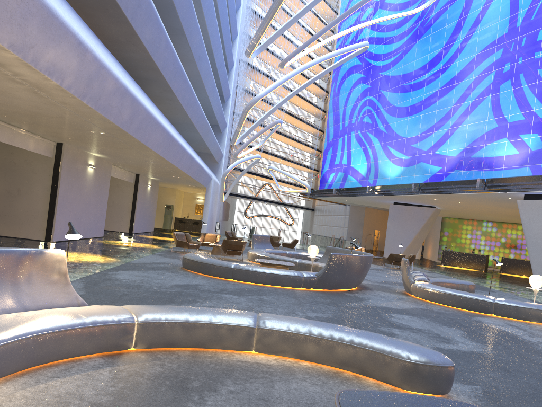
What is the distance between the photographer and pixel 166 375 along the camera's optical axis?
4420 millimetres

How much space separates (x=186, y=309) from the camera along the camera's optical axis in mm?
5484

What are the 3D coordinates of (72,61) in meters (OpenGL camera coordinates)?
(-3.37, 2.68, -7.97)

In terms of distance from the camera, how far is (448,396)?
15.8 ft

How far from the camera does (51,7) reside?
264 inches

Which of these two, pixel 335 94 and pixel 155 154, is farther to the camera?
pixel 335 94

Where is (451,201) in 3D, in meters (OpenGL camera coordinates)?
(11.07, 1.10, -28.82)

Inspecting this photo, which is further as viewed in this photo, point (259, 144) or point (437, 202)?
point (259, 144)

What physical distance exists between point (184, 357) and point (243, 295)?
4.54 m

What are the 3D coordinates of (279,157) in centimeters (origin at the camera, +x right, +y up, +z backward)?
(92, 693, -5260)

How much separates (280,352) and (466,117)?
2384 centimetres

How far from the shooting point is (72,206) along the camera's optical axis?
17.6 meters

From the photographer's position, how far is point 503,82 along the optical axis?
23.3m

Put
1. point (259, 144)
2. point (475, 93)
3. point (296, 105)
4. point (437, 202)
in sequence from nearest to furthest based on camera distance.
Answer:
point (475, 93), point (437, 202), point (259, 144), point (296, 105)

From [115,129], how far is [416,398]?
10612 millimetres

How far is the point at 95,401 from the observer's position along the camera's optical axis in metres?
3.67

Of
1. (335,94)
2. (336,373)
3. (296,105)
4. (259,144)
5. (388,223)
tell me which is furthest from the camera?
(296,105)

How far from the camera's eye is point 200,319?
5.32 m

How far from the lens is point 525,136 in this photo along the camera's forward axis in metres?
21.7

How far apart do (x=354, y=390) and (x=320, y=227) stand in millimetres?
54180

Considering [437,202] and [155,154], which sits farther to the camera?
[437,202]

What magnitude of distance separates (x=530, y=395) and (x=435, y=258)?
114 ft

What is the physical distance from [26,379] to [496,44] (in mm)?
26401
